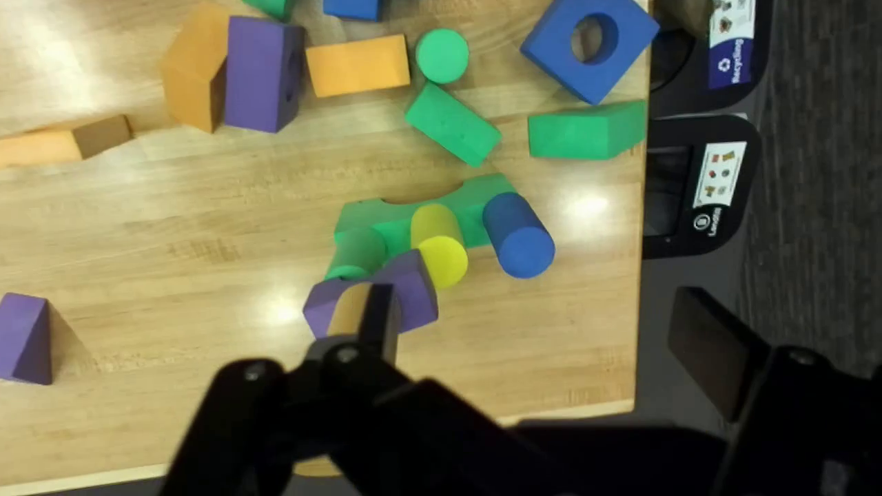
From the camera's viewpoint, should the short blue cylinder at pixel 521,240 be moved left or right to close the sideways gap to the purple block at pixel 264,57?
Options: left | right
left

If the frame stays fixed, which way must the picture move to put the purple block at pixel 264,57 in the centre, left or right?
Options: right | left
right

